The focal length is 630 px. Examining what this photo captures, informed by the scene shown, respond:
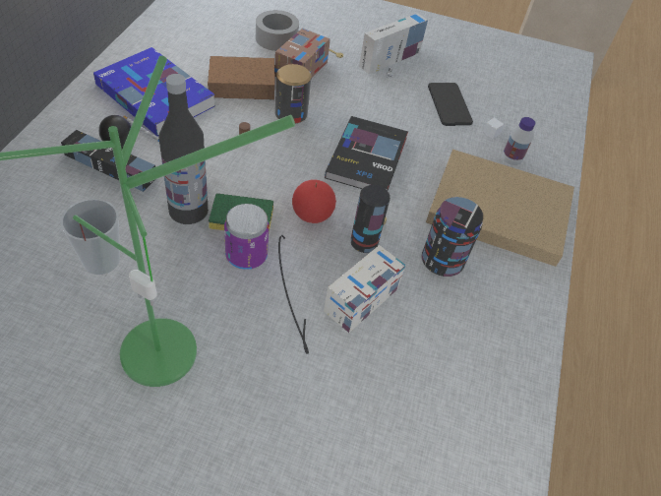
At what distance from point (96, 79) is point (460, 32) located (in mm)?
950

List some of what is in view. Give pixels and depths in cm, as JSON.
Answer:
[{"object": "box", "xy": [304, 51], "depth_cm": 146.0}, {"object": "phone", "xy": [450, 104], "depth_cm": 148.4}, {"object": "ball", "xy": [117, 122], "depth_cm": 124.5}, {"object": "bottle", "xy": [177, 145], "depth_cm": 103.1}]

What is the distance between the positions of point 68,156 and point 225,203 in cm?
35.7

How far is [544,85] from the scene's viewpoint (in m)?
1.586

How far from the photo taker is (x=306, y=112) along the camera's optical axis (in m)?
1.392

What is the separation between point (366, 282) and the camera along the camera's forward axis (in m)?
1.045

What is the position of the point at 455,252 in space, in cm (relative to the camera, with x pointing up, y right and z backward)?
(-0.8, 21.8, -110.5)

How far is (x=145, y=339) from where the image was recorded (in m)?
0.999

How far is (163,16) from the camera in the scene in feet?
5.304

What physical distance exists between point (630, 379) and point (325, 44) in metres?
1.527

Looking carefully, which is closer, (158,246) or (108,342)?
(108,342)

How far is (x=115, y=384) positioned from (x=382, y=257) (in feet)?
1.581

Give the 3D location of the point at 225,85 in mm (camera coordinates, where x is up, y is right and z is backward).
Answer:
(366, -236, -1400)

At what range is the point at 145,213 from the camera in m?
1.185

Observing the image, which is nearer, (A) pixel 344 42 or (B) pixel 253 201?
(B) pixel 253 201

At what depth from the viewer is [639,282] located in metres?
2.435

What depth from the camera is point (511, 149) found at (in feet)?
4.450

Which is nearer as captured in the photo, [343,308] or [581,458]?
[343,308]
